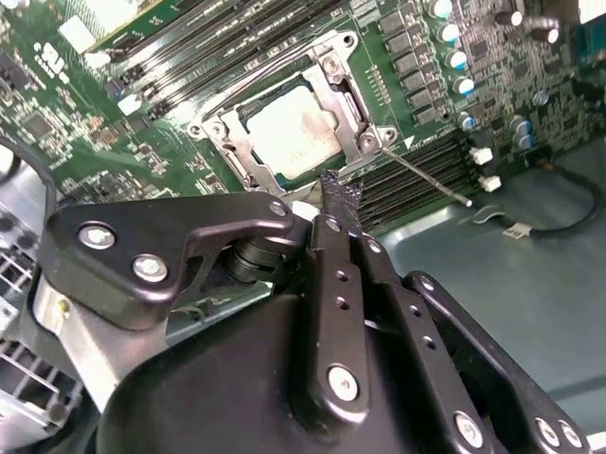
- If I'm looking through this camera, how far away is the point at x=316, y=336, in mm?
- Approx. 69 mm
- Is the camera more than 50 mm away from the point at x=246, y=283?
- Yes
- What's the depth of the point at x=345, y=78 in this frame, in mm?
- Approx. 195 mm
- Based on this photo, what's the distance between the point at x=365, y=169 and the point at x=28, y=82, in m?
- Approx. 0.187 m
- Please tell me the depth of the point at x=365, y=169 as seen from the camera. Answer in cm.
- Approx. 22.5 cm
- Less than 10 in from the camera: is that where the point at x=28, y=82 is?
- Yes
